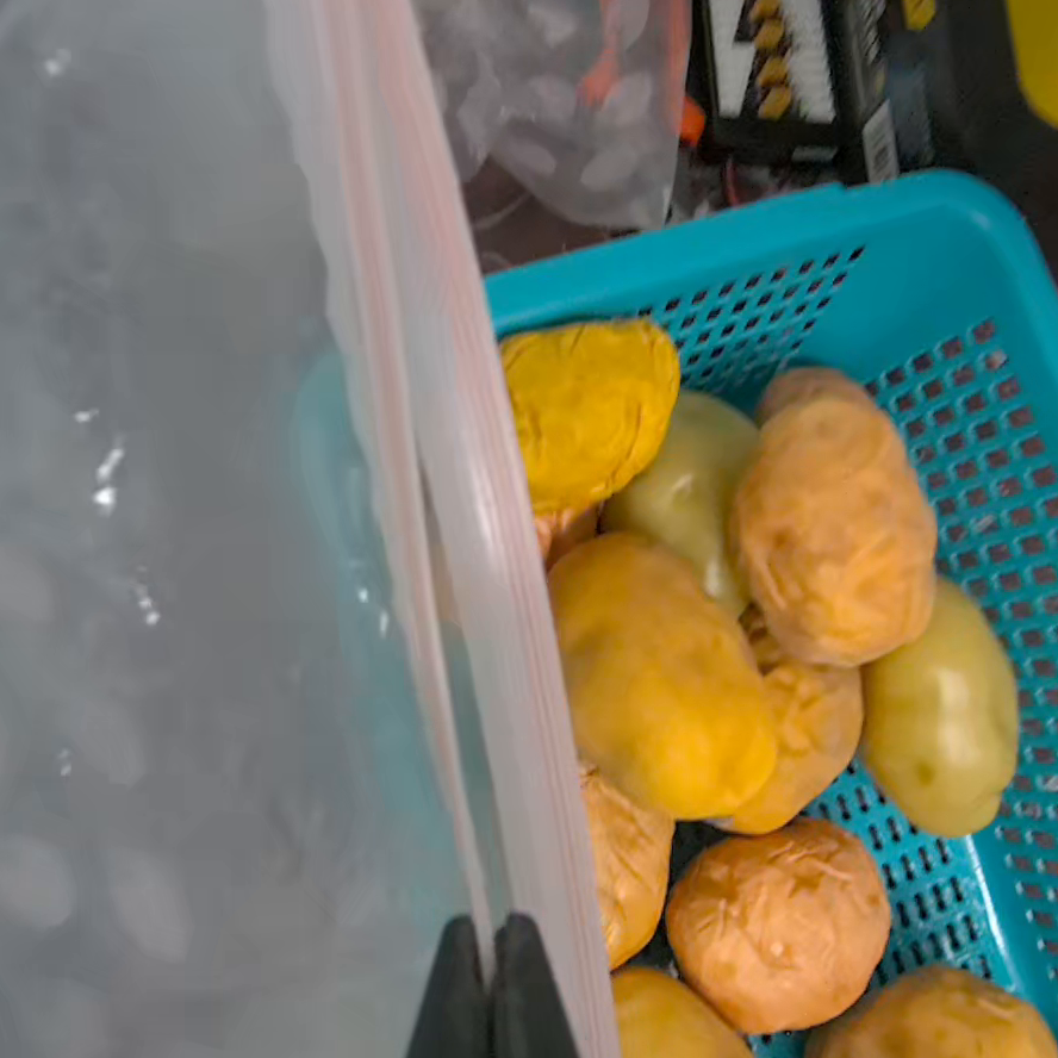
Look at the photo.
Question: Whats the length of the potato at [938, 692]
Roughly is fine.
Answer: About 9 centimetres.

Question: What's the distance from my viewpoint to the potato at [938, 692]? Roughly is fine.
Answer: About 29 centimetres.

